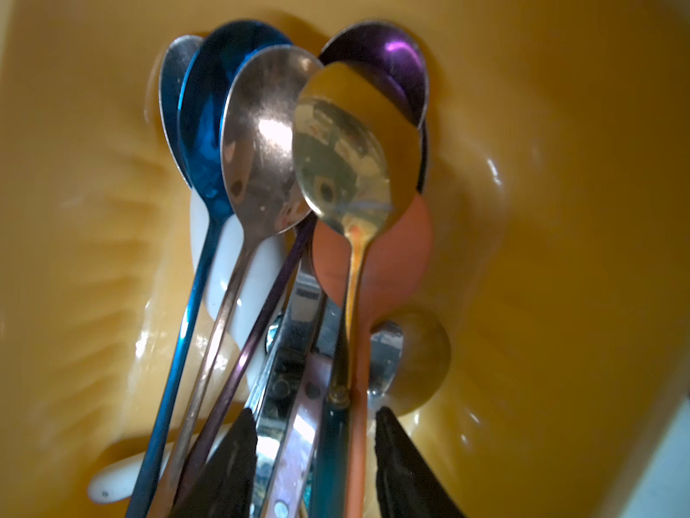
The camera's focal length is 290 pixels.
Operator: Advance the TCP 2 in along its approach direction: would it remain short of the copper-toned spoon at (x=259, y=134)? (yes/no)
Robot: no
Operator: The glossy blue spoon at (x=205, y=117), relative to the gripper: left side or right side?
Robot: Pretty sure it's left.
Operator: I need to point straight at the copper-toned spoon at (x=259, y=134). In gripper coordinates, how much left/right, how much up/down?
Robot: Aligning the claw with the copper-toned spoon at (x=259, y=134) in the gripper frame takes 0.7 in left and 3.1 in up.
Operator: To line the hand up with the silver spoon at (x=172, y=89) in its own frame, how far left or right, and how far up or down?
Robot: To center the silver spoon at (x=172, y=89) on the tool axis, the gripper moves 1.8 in left and 3.6 in up.
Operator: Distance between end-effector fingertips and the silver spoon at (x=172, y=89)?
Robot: Roughly 4.3 in.
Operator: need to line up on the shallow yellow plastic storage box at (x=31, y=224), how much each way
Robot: 2.9 in left and 2.4 in up, then it's aligned.
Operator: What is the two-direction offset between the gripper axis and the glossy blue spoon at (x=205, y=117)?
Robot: The in-plane displacement from the gripper axis to the glossy blue spoon at (x=205, y=117) amounts to 1.3 in left and 3.3 in up.
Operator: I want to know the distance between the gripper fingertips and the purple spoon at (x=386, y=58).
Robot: Something like 4.3 in.
